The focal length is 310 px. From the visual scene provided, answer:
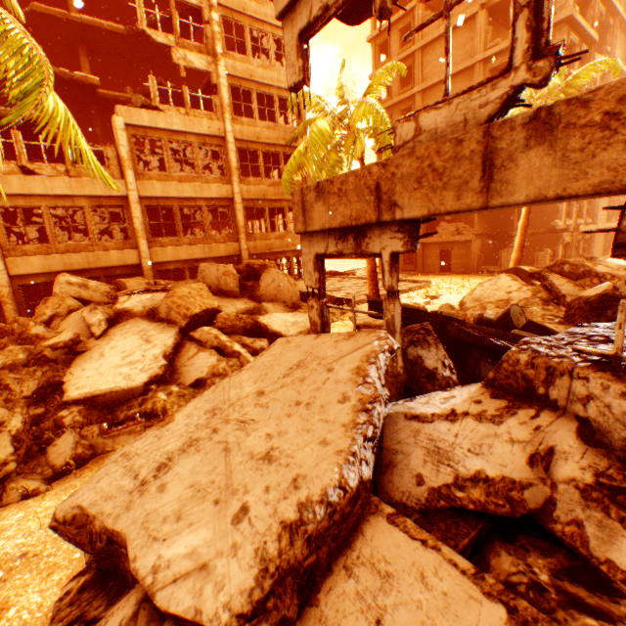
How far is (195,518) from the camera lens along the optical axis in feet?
7.10

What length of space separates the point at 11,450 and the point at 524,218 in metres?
20.5

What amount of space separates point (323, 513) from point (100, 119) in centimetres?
2464

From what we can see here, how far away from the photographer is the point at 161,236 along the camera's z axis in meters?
21.9

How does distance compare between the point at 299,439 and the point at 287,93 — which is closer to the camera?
the point at 299,439

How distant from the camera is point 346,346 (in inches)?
137

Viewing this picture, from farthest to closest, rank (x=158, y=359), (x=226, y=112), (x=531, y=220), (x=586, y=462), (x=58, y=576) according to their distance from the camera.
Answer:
1. (x=531, y=220)
2. (x=226, y=112)
3. (x=158, y=359)
4. (x=58, y=576)
5. (x=586, y=462)

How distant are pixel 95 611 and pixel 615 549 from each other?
4.08m

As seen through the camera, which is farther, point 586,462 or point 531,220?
point 531,220

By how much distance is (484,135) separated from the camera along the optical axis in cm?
264

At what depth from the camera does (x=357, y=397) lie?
107 inches

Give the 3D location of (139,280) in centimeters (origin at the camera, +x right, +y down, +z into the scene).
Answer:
(-749, -141, 1350)

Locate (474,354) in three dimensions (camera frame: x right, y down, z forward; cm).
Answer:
(295, 76, 571)

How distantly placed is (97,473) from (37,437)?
18.7 ft

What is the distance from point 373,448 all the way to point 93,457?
21.1ft

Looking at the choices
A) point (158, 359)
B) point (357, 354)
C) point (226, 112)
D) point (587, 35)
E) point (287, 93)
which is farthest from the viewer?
point (587, 35)

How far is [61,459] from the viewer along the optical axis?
594 cm

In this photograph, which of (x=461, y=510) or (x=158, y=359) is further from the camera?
(x=158, y=359)

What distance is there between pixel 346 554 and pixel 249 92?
22.2 m

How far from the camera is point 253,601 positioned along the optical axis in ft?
5.44

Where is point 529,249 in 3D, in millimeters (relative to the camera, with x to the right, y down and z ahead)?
(21360, -6220, 30859)

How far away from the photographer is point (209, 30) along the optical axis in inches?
598

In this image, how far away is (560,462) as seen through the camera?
7.67 feet
